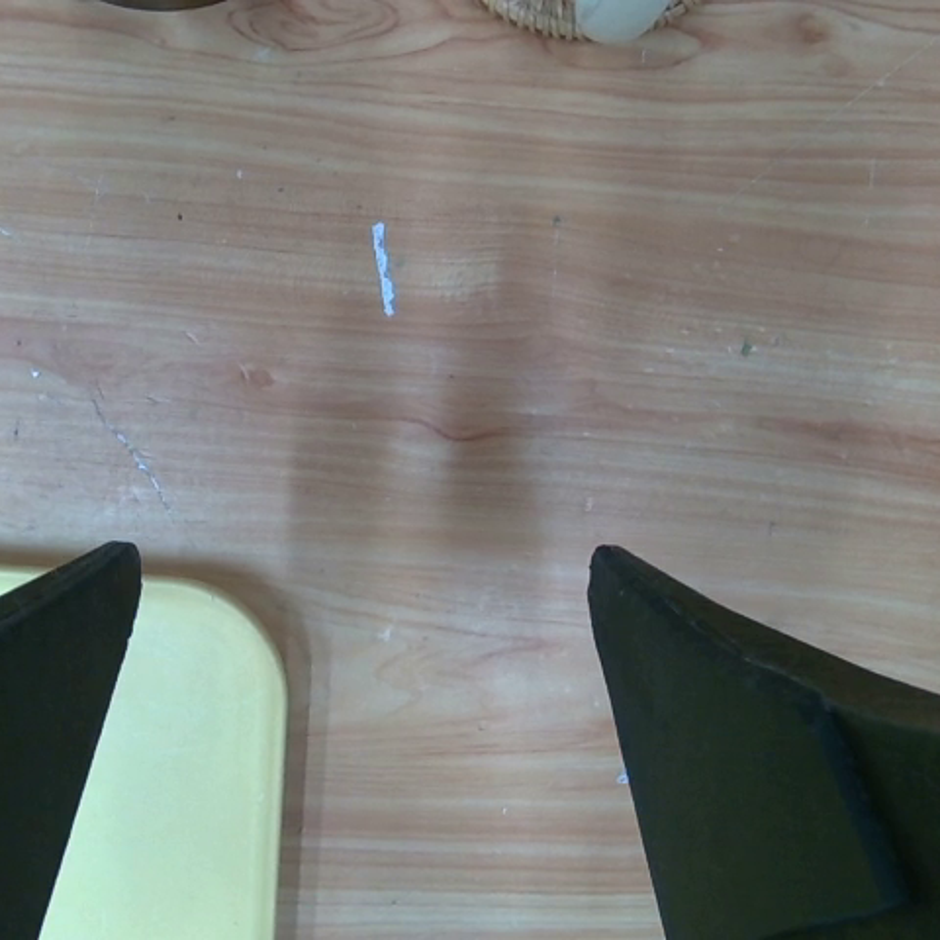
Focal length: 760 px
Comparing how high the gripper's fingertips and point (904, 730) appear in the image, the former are higher.
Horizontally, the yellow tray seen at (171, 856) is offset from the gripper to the left.
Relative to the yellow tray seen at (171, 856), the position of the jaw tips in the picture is higher.
